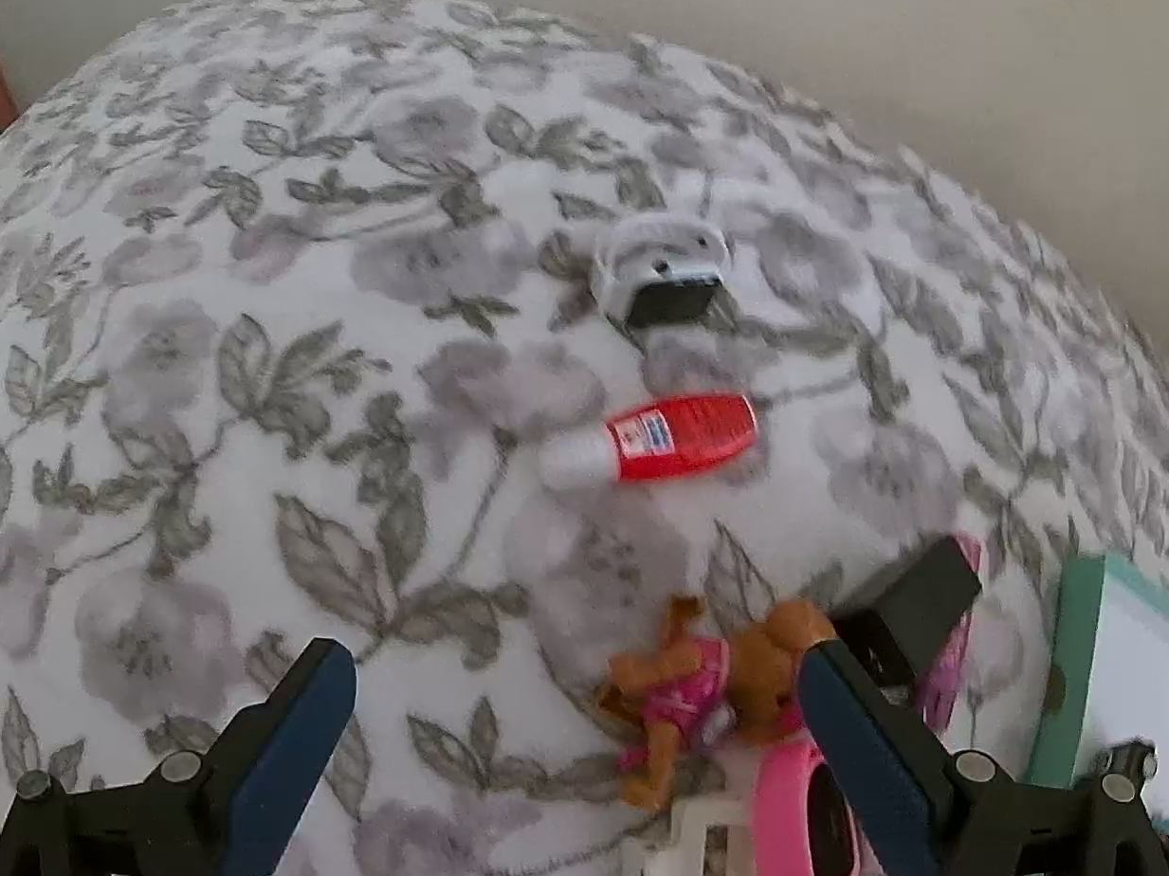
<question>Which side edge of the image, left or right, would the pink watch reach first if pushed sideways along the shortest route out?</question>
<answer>Right</answer>
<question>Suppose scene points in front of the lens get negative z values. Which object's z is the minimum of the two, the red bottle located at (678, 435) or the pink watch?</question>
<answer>The red bottle</answer>
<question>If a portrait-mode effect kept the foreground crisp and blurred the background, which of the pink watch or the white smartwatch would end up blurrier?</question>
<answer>The white smartwatch</answer>
